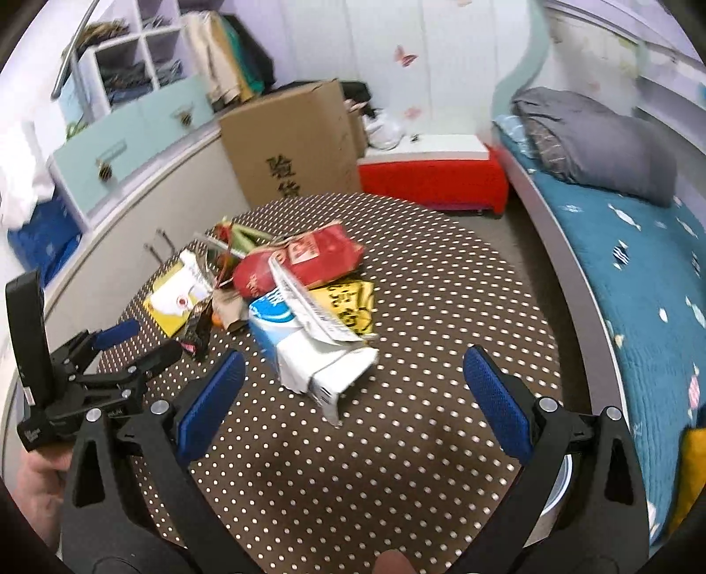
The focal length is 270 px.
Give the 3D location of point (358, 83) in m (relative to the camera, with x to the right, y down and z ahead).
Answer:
(0.018, -0.995, 1.188)

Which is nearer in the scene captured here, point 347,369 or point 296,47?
point 347,369

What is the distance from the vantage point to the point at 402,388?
0.193 metres

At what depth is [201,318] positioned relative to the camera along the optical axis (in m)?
0.257

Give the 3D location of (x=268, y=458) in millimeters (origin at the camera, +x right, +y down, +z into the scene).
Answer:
(-66, 142, 165)

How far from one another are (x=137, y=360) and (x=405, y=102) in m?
1.631

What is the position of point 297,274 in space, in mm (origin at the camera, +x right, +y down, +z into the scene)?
(-50, 2, 232)

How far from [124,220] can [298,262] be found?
0.705 meters

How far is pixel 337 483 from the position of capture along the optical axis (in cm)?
14.7

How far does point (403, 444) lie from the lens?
16.2 centimetres

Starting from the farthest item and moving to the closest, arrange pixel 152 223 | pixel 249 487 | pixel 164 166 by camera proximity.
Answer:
1. pixel 164 166
2. pixel 152 223
3. pixel 249 487

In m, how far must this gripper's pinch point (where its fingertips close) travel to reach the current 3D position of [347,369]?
0.033

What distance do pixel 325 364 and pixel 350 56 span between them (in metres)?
1.603

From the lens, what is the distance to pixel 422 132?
1.431 m

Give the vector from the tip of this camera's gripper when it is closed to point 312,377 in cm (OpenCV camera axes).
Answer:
(-2.7, 2.9, 2.9)

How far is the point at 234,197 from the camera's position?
1.056 metres

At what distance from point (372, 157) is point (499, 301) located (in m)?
1.235

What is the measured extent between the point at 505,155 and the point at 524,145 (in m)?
0.159

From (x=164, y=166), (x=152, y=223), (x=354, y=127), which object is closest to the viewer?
(x=152, y=223)

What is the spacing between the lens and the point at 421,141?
53.22 inches

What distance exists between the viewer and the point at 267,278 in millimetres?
237

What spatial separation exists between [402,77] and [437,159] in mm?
536

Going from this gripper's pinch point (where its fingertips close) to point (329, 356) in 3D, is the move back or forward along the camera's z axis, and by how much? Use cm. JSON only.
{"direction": "forward", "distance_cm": 3.6}

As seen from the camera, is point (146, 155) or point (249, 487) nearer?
point (249, 487)

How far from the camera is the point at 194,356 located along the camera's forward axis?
24.2 centimetres

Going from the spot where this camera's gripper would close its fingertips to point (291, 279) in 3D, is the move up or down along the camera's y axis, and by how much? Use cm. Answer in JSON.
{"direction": "up", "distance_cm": 3.1}

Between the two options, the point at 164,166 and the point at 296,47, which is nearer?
the point at 164,166
